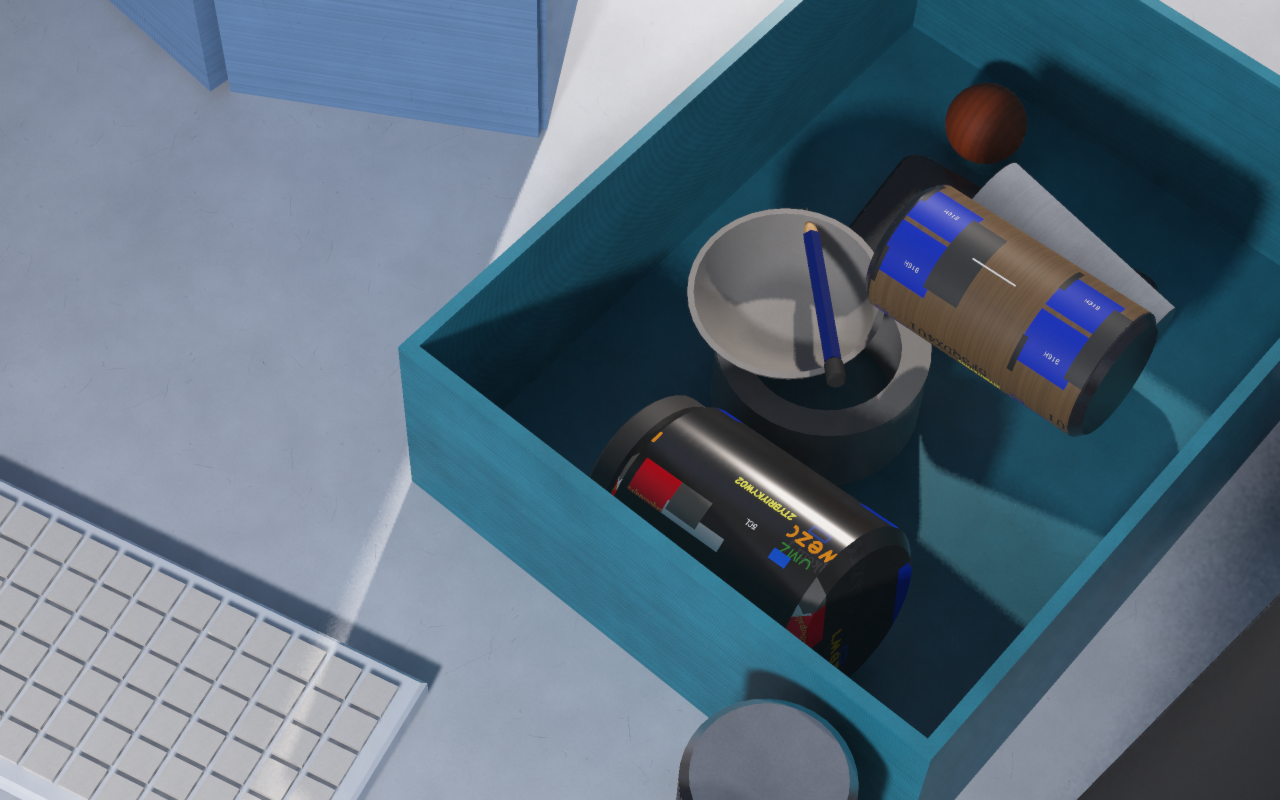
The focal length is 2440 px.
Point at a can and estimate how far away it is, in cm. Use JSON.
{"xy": [1010, 309], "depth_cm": 108.8}
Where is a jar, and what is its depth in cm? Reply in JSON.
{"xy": [763, 525], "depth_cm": 106.8}
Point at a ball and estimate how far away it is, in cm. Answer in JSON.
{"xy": [986, 123], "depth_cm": 127.0}
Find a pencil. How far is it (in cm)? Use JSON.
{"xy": [823, 307], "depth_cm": 113.9}
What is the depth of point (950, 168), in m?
1.30
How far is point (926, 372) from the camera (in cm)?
117.6
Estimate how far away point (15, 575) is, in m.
1.14
